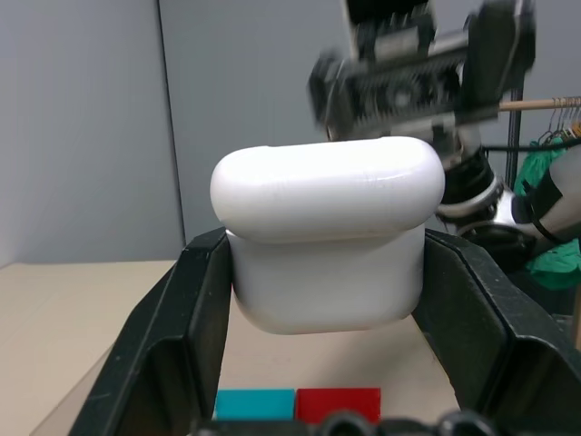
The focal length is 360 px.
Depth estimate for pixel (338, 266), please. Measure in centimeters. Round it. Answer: approx. 9 cm
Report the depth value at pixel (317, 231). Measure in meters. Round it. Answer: approx. 0.08 m
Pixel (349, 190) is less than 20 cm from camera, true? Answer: yes
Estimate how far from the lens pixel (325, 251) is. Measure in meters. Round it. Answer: approx. 0.09 m
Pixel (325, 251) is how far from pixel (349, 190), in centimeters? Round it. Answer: approx. 2 cm
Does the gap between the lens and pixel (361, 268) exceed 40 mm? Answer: yes
